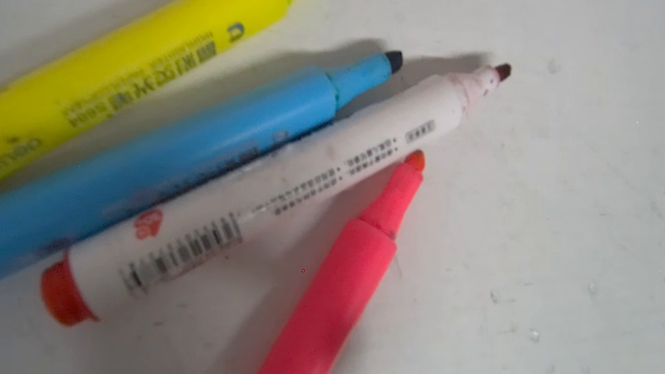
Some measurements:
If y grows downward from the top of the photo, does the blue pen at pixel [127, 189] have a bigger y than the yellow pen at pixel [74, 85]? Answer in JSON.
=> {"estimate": "yes"}
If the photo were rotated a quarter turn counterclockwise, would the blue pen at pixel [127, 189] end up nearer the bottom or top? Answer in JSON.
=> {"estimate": "bottom"}
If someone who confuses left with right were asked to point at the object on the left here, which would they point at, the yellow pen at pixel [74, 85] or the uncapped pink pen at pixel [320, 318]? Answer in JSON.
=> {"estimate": "the uncapped pink pen"}
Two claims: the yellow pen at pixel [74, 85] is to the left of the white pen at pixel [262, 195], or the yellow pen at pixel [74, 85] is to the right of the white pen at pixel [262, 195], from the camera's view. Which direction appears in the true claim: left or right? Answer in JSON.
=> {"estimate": "left"}
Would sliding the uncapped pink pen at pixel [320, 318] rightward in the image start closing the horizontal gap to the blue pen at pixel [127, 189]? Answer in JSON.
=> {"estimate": "no"}
